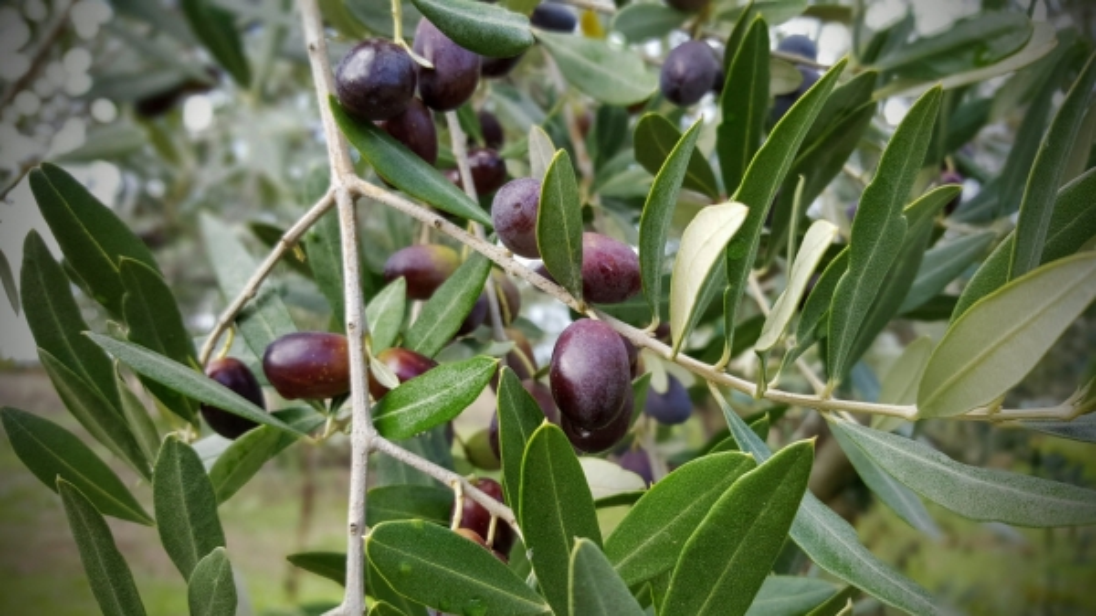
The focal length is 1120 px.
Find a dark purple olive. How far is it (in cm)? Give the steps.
Position in the image: (589, 373)
Edge pixels: (589, 318), (590, 428)
Apparent span = √((590 − 589)² + (428 − 318)²) = 110 px
True span ≈ 1.9 cm
Distance from the camera = focal length × true span / apparent span = 1120 × 1.9 / 110 = 19.3 cm
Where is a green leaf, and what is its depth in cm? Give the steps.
Position in the image: (764, 191)
Edge pixels: (727, 348), (844, 59)
Apparent span = √((844 − 727)² + (348 − 59)²) = 312 px
True span ≈ 5.4 cm
Distance from the camera = focal length × true span / apparent span = 1120 × 5.4 / 312 = 19.4 cm
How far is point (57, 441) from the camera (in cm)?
23.6
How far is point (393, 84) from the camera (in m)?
0.23
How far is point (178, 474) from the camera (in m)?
0.20
